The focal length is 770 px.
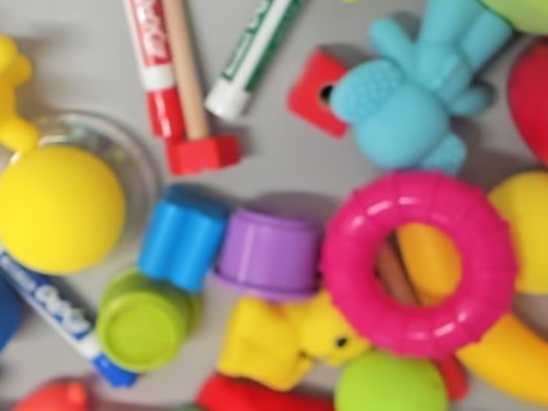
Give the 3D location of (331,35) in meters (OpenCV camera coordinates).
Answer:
(0.029, -0.086, 0.393)

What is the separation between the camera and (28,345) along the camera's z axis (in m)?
0.442

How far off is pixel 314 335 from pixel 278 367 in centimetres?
3.0

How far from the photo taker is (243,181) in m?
0.416

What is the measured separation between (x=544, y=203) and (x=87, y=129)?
232 mm

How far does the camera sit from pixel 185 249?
396 mm

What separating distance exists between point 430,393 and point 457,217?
0.104 m

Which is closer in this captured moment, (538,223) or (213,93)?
(538,223)

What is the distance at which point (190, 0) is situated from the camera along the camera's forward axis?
15.30 inches

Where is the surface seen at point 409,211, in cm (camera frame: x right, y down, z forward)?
(6.3, 0.3, 35.9)

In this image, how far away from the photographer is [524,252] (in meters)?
0.364

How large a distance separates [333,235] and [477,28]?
120 millimetres

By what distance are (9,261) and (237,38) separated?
0.168 metres

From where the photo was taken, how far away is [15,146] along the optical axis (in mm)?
375

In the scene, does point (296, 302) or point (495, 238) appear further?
point (296, 302)

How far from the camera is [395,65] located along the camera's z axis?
0.365 m

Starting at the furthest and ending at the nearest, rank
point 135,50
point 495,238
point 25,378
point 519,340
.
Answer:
1. point 25,378
2. point 519,340
3. point 135,50
4. point 495,238

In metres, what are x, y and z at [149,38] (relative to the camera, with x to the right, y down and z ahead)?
(-0.060, -0.081, 0.380)

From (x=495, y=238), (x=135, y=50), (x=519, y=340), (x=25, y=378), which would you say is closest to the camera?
(x=495, y=238)

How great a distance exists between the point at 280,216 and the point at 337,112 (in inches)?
2.98

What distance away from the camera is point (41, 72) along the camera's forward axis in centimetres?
40.0

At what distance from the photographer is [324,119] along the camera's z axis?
376mm

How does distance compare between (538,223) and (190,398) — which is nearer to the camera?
(538,223)
